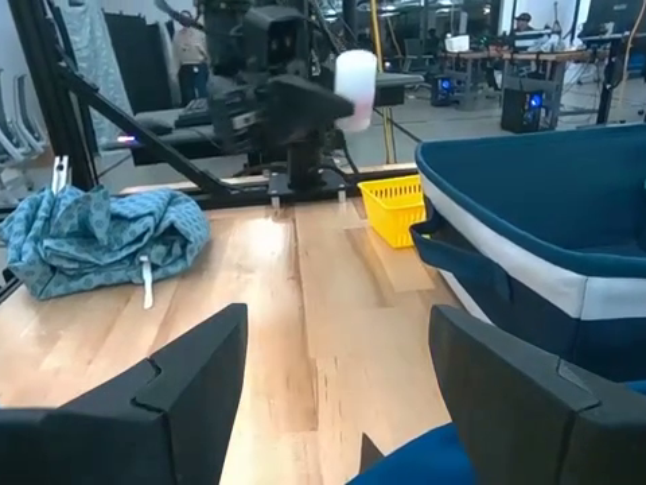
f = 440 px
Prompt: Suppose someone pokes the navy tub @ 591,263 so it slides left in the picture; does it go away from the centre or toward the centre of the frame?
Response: toward the centre

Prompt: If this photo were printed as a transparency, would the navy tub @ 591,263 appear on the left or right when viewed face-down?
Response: left

